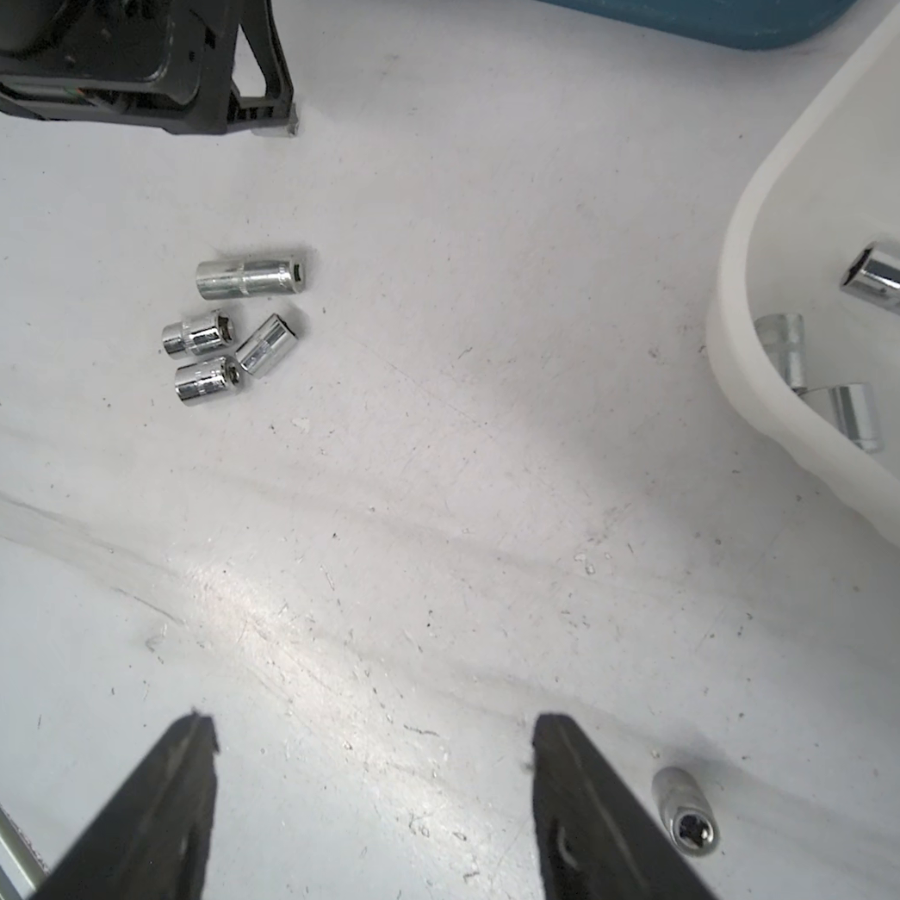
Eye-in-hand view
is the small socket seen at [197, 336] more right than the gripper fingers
No
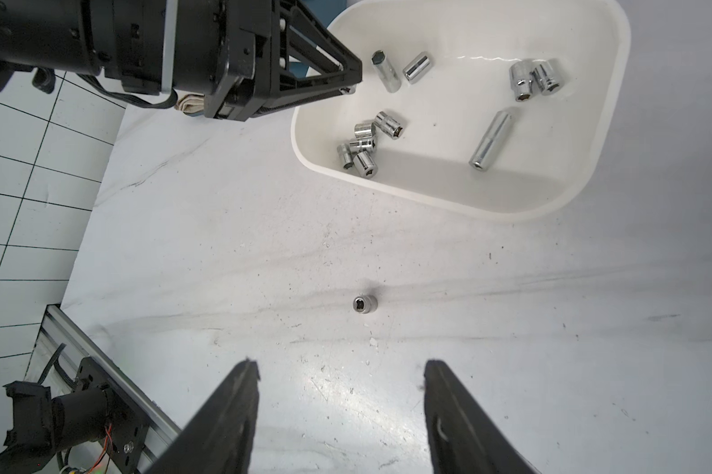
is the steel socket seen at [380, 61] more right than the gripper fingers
Yes
